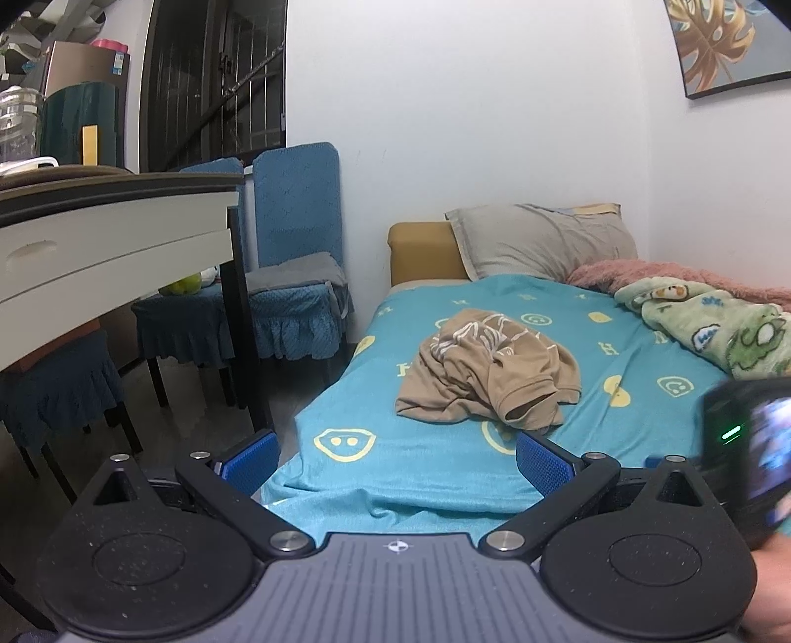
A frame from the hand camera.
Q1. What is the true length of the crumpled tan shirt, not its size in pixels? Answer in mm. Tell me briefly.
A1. About 267 mm.

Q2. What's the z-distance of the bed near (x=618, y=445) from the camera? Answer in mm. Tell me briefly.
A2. Around 384 mm.

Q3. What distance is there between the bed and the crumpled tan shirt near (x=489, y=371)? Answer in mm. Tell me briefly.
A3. 197 mm or so.

